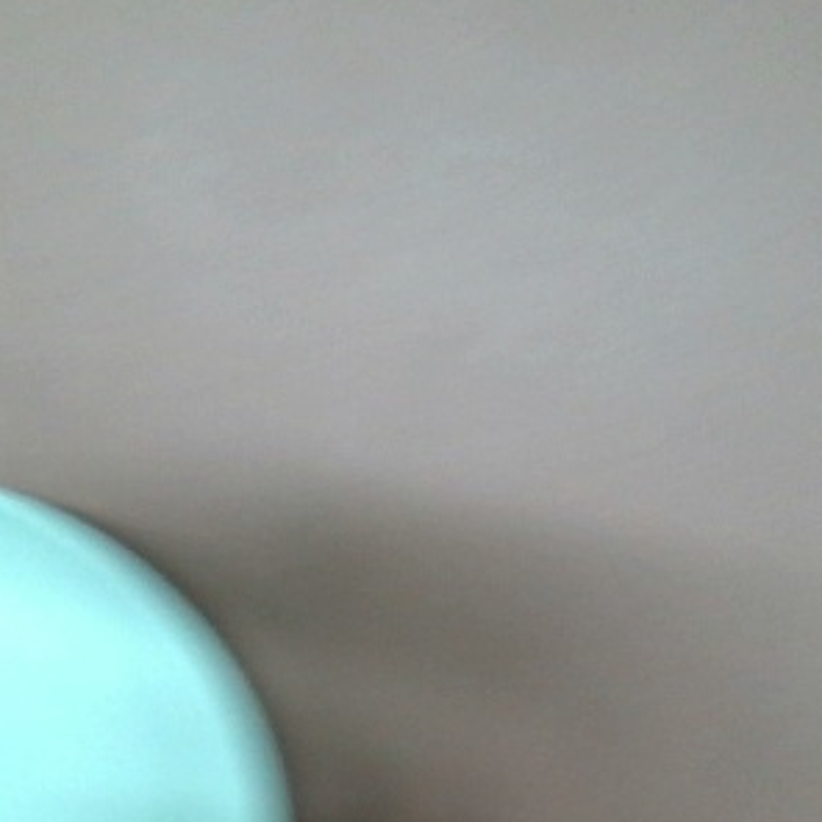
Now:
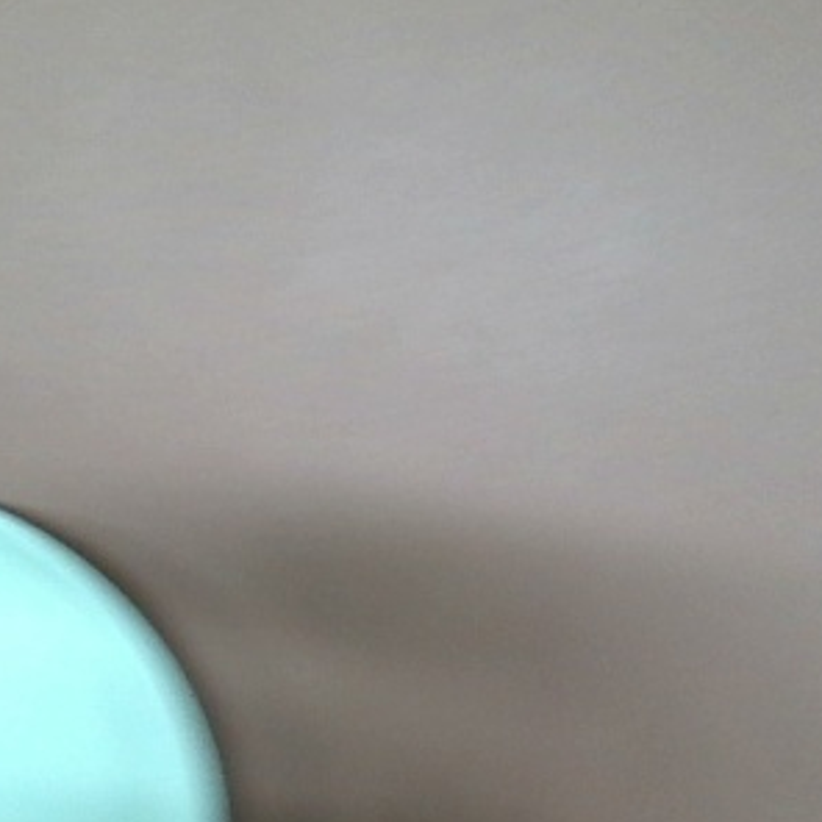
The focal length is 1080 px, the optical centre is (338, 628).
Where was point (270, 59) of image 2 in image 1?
[339, 42]
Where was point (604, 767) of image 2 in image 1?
[672, 784]
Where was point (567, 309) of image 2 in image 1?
[644, 306]
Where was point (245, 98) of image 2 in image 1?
[312, 83]
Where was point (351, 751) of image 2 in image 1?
[409, 765]
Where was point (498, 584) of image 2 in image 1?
[566, 592]
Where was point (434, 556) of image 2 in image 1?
[500, 562]
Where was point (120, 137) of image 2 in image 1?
[180, 122]
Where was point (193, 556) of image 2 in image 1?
[247, 560]
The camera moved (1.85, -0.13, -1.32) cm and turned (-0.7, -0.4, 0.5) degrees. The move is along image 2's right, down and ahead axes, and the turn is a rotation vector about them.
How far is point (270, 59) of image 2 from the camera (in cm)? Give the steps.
In image 1: (339, 42)
Lens distortion: small
Without the rotation = (339, 42) rotated by (0.7, 0.4, -0.5) degrees = (341, 25)
Disparity in x = 341 - 270 = 71 px
Pixels from centre = 341 - 338 = 3 px
Depth = (focal length · move right - pixels from centre · move ahead) / disparity = (1080 · 1.85 - 3 · (-1.32)) / 71 = (1998 - (-3.96)) / 71 = 2001.96 / 71 = 28.2 cm
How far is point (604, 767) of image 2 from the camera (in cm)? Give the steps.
In image 1: (672, 784)
Lens distortion: small
Without the rotation = (672, 784) rotated by (0.7, 0.4, -0.5) degrees = (681, 768)
Disparity in x = 681 - 604 = 77 px
Pixels from centre = 681 - 338 = 343 px
Depth = (focal length · move right - pixels from centre · move ahead) / disparity = (1080 · 1.85 - 343 · (-1.32)) / 77 = (1998 - (-452.76)) / 77 = 2450.76 / 77 = 31.8 cm
